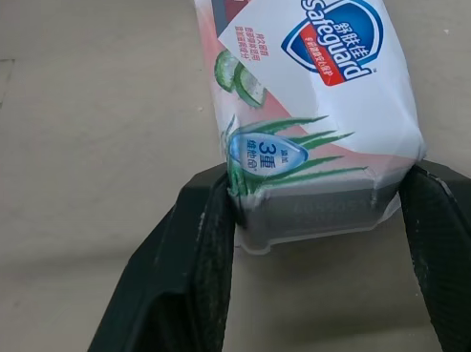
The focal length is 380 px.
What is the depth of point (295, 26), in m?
0.108
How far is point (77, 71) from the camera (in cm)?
14.8
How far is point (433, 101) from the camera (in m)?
0.134
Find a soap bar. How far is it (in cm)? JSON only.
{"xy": [314, 102], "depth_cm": 9.5}
